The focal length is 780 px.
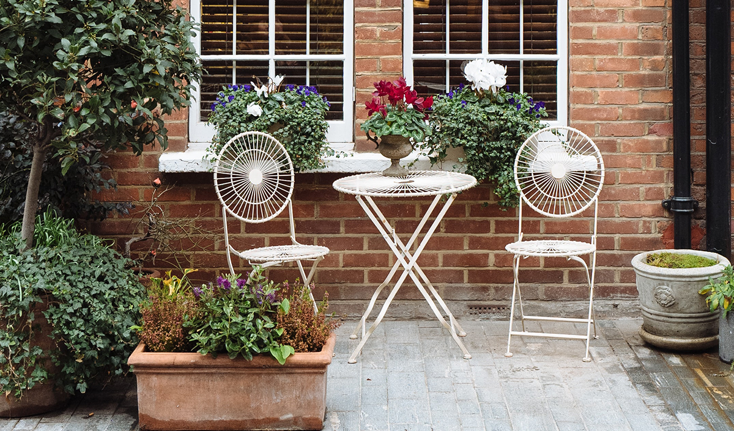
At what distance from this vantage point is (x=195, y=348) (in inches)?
129

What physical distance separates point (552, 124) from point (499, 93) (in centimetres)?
50

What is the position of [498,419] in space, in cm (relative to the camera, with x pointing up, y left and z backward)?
(-88, -57, -337)

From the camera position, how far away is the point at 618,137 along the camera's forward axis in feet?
15.6

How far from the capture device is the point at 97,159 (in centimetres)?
434

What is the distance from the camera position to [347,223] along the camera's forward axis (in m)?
4.83

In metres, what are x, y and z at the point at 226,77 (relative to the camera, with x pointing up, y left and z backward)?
(0.87, 0.88, -4.88)

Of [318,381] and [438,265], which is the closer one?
[318,381]

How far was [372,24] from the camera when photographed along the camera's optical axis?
4.73 meters

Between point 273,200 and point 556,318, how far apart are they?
181 centimetres

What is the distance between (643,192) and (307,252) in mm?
2134

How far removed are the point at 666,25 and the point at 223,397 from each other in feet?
11.2

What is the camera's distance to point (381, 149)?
4.15 metres

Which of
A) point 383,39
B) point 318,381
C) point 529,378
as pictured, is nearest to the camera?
point 318,381

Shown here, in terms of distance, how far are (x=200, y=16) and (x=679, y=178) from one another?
10.2 feet

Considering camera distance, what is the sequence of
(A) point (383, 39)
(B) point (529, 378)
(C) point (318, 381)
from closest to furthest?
(C) point (318, 381) → (B) point (529, 378) → (A) point (383, 39)

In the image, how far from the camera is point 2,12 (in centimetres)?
316

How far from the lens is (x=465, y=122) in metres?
4.46

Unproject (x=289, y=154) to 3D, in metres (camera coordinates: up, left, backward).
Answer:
(0.36, 0.45, -4.54)

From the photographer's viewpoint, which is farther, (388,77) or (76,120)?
(388,77)

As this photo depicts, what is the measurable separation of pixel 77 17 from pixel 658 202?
11.4ft

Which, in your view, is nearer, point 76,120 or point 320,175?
point 76,120

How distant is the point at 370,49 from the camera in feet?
15.5
